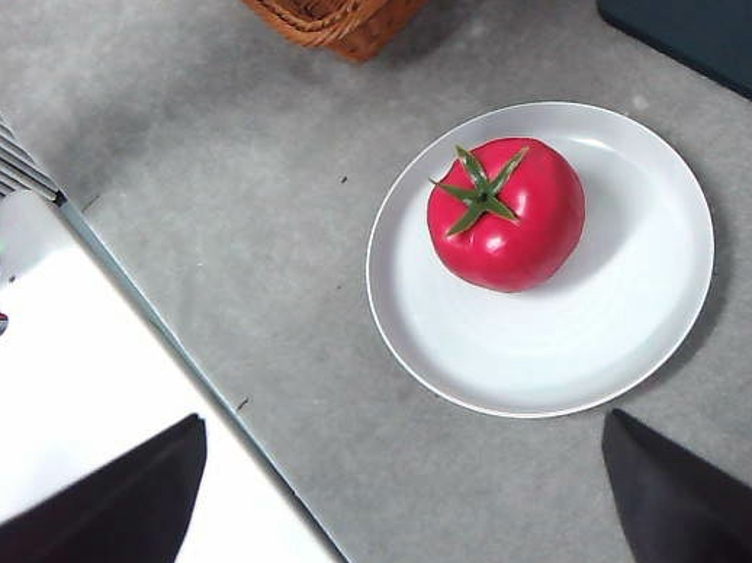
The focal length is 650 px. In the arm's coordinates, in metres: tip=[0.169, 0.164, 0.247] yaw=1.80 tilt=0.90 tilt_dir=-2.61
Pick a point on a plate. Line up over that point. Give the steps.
Plate: at (556, 348)
Spot straight below the gripper: (568, 541)
Offset right in the picture ~ 0.005 m
Offset up in the picture ~ 0.093 m
Picture right, in the arm's axes = (cos(yaw), sin(yaw)) = (cos(1.80), sin(1.80)) = (-0.227, 0.974)
Picture up, in the arm's axes = (-sin(yaw), cos(yaw)) = (-0.974, -0.227)
Move = offset right * picture right + offset up * picture up = 0.005 * (-0.227, 0.974) + 0.093 * (-0.974, -0.227) = (-0.092, -0.016) m
Target = tip + move = (0.169, 0.164) + (-0.092, -0.016) = (0.077, 0.148) m
Length of the move = sqrt((-0.092)**2 + (-0.016)**2) = 0.093 m
Lined up already (within 0.02 m)? 0.093 >= 0.02, so no
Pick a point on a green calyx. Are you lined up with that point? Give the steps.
Green calyx: at (482, 200)
Spot straight below the gripper: (568, 541)
Offset right in the picture ~ -0.015 m
Offset up in the picture ~ 0.147 m
Picture right, in the arm's axes = (cos(yaw), sin(yaw)) = (cos(1.80), sin(1.80)) = (-0.227, 0.974)
Picture up, in the arm's axes = (-sin(yaw), cos(yaw)) = (-0.974, -0.227)
Move = offset right * picture right + offset up * picture up = -0.015 * (-0.227, 0.974) + 0.147 * (-0.974, -0.227) = (-0.140, -0.048) m
Target = tip + move = (0.169, 0.164) + (-0.140, -0.048) = (0.029, 0.116) m
Length of the move = sqrt((-0.140)**2 + (-0.048)**2) = 0.148 m
Lined up (within 0.02 m)? 0.148 >= 0.02, so no
